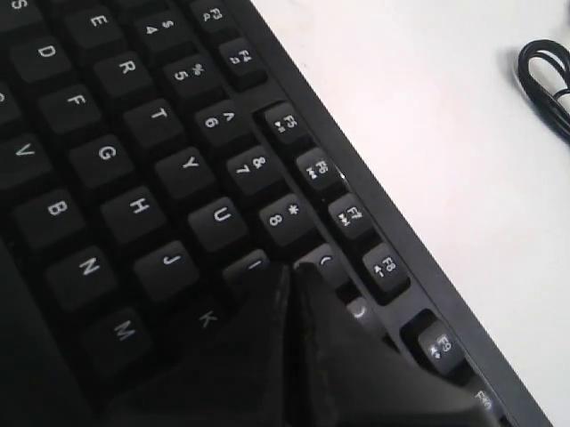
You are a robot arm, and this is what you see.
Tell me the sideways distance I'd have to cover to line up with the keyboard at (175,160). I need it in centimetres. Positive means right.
-3.4
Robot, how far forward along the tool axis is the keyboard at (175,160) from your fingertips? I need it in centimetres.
2.8
